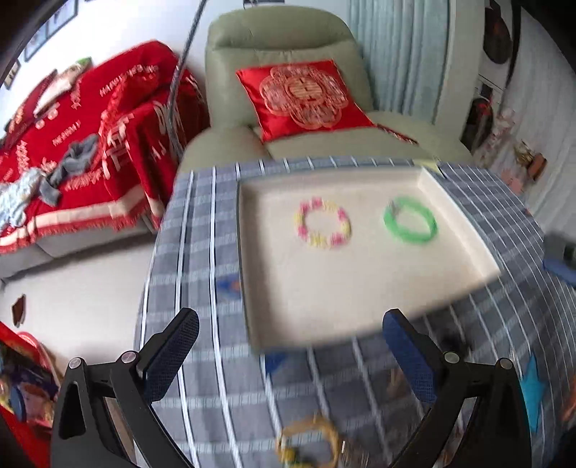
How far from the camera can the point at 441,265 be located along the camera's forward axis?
0.22 m

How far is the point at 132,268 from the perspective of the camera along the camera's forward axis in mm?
868

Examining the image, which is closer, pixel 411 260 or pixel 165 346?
pixel 165 346

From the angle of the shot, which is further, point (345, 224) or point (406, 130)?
point (406, 130)

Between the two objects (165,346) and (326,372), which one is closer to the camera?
(165,346)

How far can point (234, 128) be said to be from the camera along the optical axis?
645mm

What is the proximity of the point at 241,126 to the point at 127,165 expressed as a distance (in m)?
0.42

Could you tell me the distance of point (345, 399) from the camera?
0.14 meters

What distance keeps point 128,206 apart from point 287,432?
77.0 centimetres

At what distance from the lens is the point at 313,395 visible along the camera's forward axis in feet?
0.48

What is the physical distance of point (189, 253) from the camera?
23.8 cm

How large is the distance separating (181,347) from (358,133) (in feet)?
2.47

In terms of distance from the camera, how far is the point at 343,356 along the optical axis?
0.548ft

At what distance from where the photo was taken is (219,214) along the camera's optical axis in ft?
0.92

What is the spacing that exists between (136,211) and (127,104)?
1.388 ft

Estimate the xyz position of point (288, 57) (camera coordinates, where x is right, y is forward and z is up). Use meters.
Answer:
(-0.011, 0.703, 0.818)

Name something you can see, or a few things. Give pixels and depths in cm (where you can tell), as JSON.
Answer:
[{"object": "green bangle", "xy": [410, 223]}, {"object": "pink-and-yellow bead bracelet", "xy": [323, 226]}, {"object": "cream tray", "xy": [360, 309], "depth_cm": 19.1}, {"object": "red-covered sofa", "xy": [72, 114]}, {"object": "gold bracelet", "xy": [309, 442]}]

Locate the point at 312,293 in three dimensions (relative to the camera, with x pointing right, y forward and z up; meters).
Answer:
(0.020, 0.202, -0.044)
